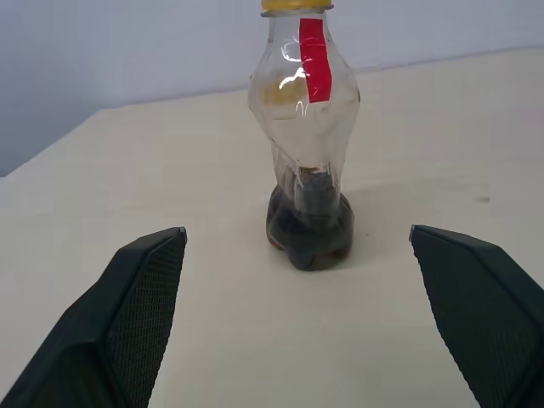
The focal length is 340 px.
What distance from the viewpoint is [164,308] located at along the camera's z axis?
8.1 centimetres

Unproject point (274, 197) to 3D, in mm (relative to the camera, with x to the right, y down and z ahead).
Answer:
(1, -5, 210)

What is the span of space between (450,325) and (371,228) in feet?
0.423

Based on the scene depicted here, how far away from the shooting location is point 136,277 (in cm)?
6.7

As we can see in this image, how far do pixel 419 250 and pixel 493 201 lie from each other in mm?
153

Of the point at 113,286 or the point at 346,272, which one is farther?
the point at 346,272

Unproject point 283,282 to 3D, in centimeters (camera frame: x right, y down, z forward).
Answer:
(0.6, 4.2, 18.2)

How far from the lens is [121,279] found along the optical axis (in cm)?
6.6

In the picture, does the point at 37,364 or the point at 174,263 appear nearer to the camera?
the point at 37,364

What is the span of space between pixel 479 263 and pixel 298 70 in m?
0.108

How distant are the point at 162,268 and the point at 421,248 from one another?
0.236 feet

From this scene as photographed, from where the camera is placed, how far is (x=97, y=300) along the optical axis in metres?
0.062

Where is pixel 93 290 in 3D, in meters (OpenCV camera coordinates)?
(-0.035, 0.016, 0.064)

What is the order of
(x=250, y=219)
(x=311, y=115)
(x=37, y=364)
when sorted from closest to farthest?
1. (x=37, y=364)
2. (x=311, y=115)
3. (x=250, y=219)

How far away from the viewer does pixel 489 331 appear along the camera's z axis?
0.222 feet

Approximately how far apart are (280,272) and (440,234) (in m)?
0.114

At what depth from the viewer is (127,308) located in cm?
6.3

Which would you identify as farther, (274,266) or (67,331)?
(274,266)

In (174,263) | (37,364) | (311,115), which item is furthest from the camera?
(311,115)

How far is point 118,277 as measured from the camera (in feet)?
0.219

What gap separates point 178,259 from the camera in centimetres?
9.4

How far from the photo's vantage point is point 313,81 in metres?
0.145
